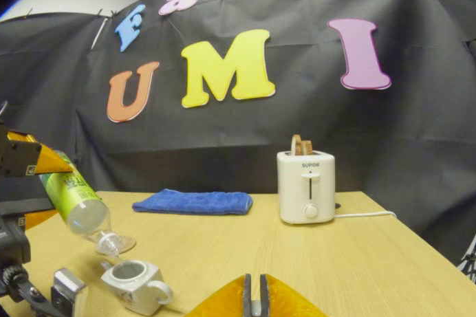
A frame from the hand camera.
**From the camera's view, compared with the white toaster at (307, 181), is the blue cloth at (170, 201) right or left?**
left

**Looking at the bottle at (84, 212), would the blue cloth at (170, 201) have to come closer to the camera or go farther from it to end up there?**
closer

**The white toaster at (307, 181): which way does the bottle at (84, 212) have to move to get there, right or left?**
right

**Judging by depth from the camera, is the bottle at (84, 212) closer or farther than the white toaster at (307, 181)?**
closer

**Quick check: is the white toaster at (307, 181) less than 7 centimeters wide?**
No

